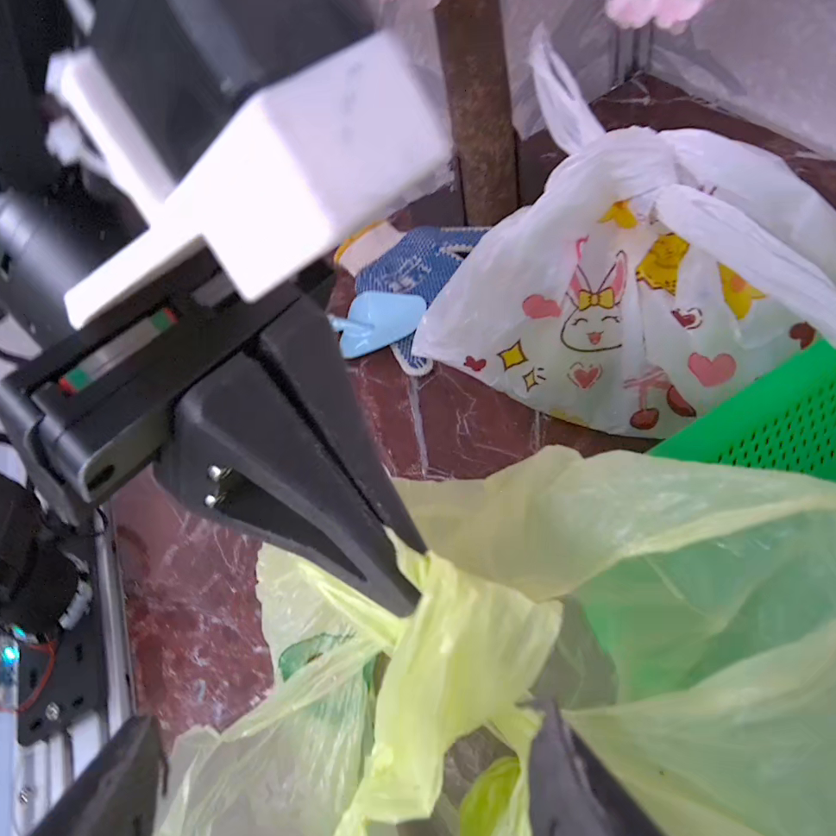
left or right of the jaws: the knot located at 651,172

Right, as far as I can tell.

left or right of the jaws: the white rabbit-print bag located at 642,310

Right, as far as I can tell.

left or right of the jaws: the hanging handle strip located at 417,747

Right, as far as I can tell.

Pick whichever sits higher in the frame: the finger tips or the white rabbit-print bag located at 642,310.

In the frame, the white rabbit-print bag located at 642,310 appears higher than the finger tips.

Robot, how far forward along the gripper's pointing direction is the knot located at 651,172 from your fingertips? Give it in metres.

Close to 0.307 metres.

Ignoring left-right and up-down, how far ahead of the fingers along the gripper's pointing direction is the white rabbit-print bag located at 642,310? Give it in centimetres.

30.4 centimetres.

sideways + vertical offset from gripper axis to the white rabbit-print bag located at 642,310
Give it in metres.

Shift 0.194 metres right and 0.028 metres down.

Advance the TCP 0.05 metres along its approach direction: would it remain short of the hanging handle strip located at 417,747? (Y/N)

N.

